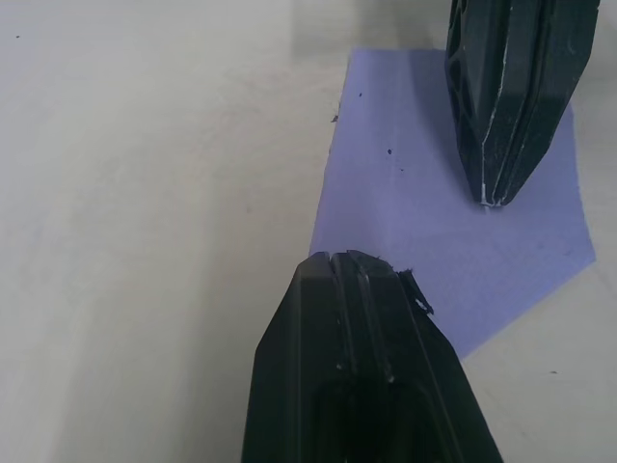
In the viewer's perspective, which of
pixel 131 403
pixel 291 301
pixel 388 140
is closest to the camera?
pixel 291 301

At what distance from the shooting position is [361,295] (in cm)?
6.8

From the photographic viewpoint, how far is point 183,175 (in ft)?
0.42

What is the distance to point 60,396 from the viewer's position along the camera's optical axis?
9.7 centimetres

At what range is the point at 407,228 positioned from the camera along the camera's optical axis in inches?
4.06

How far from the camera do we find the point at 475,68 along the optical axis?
92 mm

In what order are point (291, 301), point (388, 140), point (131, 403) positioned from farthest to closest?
point (388, 140)
point (131, 403)
point (291, 301)

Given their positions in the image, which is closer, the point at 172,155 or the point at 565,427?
the point at 565,427

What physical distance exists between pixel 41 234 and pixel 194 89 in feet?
0.25

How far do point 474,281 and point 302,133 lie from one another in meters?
0.07

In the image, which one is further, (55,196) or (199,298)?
(55,196)

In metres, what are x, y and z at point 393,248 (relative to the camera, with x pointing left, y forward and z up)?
(-0.022, 0.101, -0.005)

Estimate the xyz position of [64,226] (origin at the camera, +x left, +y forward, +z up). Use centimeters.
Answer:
(8.2, 12.6, 0.2)

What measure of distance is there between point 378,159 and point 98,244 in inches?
3.61

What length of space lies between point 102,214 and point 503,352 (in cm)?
12.5

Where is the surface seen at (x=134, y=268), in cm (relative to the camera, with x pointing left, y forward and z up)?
(5.2, 11.3, -1.1)

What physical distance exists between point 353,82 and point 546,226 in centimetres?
7.9

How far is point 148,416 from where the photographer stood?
3.60 inches

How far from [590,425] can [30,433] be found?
13.0cm

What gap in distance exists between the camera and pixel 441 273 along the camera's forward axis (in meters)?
0.10

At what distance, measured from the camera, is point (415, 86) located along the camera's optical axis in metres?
0.13

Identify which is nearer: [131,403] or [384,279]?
[384,279]

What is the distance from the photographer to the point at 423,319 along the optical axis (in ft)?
0.23
